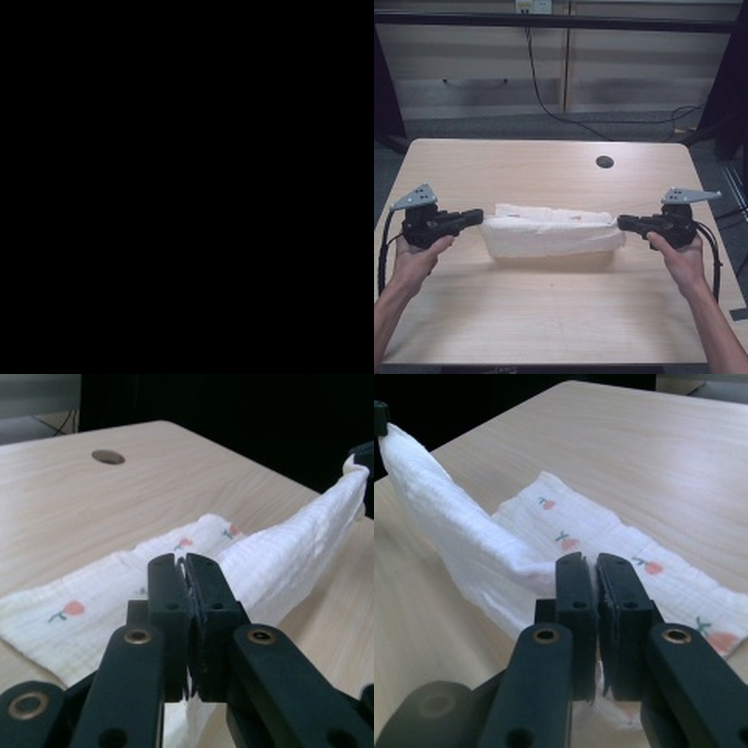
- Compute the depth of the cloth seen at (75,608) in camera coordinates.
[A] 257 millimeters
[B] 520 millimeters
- A
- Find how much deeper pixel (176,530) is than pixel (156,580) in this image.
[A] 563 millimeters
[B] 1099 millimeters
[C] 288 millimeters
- C
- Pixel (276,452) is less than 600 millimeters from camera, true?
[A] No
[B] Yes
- A
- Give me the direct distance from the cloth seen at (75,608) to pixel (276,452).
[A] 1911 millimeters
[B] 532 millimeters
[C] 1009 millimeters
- C
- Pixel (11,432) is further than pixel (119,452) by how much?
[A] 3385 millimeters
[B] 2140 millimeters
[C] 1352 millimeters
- C
